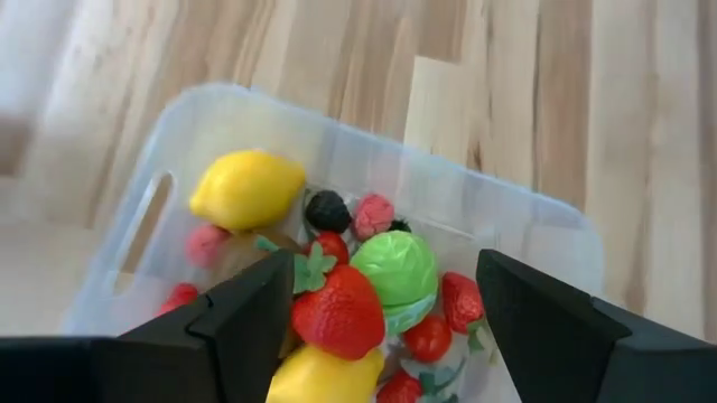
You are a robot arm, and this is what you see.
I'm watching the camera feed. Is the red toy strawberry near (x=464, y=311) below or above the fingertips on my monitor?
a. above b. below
b.
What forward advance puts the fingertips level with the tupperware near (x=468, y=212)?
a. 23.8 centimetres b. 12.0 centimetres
b.
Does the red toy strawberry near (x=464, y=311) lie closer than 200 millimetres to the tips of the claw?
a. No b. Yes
b.
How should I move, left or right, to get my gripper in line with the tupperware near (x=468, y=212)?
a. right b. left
a.
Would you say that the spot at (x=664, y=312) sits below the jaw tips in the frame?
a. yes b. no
a.
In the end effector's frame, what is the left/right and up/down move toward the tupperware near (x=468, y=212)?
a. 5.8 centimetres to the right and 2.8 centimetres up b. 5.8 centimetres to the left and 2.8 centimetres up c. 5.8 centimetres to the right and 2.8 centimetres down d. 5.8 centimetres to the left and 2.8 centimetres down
c.
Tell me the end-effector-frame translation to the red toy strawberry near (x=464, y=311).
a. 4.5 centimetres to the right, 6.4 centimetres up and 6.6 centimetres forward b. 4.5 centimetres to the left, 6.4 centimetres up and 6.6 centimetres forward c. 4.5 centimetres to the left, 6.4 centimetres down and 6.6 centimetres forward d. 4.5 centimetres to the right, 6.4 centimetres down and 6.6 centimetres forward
d.
